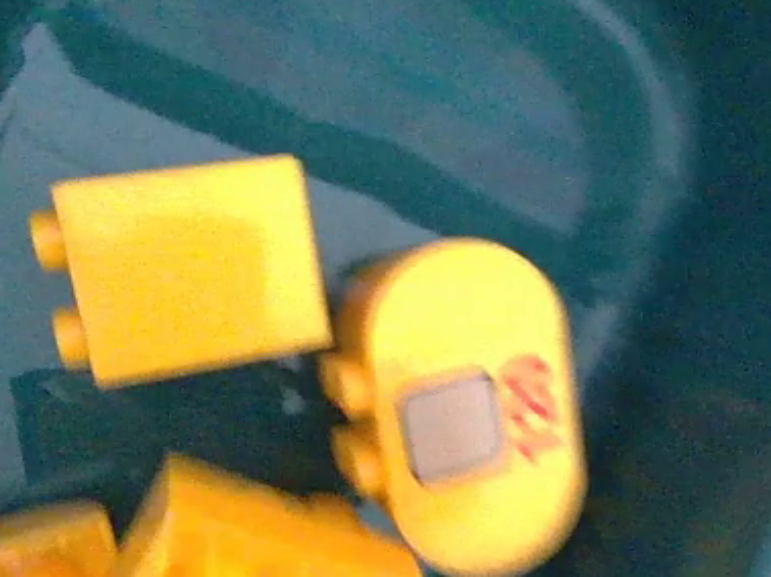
Give your best guess for how wide the yellow lego seen at (190, 259) is.
[1] 2.5 cm
[2] 1.1 cm
[3] 3.8 cm
[4] 1.6 cm
=> 3
Estimate depth: the yellow lego seen at (190, 259).
[1] 12.8 cm
[2] 27.1 cm
=> 1
